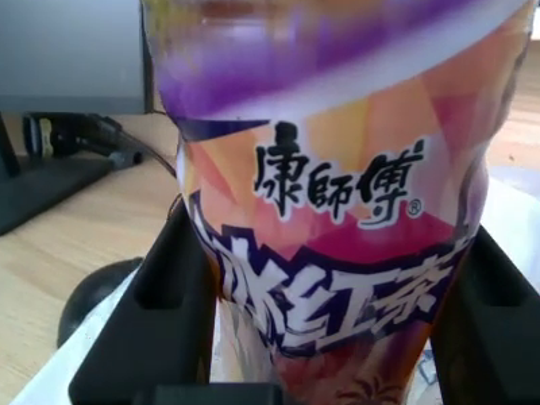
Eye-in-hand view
Quick check: how far is the surface at [12, 208] from the surface at [138, 384]? In centimetres, please. Number only.
Answer:
47
What depth would a depth sensor at the camera report for the surface at [138, 384]? In centimetres, please. Number only.
Answer:
7
I'm wondering how far the surface at [469, 327] is from the surface at [149, 355]. In centimetres, please. Number only.
Answer:
6
Which is farther out, the surface at [149, 355] or the surface at [12, 208]?
Answer:
surface at [12, 208]
